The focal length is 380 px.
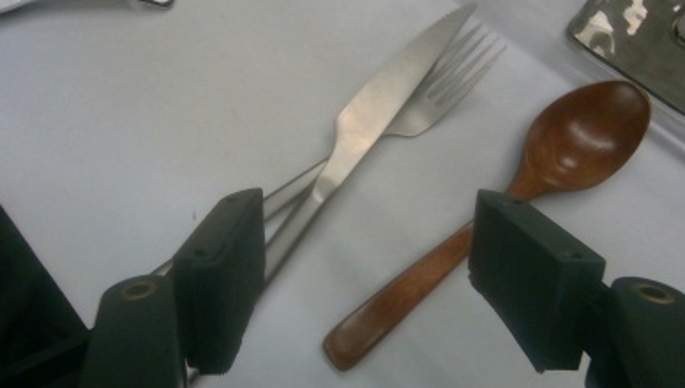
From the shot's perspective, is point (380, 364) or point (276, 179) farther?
point (276, 179)

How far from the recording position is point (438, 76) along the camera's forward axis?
0.615 ft

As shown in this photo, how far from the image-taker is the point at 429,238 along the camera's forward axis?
0.17m

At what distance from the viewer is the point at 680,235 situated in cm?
17.7

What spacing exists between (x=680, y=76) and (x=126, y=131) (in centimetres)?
26.3

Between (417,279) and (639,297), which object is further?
(417,279)

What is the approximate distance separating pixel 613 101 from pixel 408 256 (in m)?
0.12

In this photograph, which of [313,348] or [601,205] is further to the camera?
[601,205]

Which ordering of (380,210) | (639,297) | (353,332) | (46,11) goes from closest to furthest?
(639,297)
(353,332)
(380,210)
(46,11)

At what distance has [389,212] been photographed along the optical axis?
6.86 inches

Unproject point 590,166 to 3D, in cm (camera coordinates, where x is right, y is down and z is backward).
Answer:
(11.0, -1.2, -17.1)

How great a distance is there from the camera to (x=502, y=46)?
205 mm

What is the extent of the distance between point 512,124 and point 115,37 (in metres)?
0.21

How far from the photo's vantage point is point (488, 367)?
15.6 cm

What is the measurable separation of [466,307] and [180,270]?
0.425 feet

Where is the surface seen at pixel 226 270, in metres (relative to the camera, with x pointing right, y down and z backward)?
(-0.022, 0.014, -0.071)

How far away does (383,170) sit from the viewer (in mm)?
180

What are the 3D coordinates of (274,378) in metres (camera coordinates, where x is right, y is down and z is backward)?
(-0.027, 0.073, -0.152)

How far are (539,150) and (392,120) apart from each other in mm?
67

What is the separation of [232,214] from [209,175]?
3.87 inches

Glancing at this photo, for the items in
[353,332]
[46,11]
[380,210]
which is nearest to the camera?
[353,332]

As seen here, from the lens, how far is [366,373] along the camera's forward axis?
0.15 metres

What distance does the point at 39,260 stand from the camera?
0.533ft
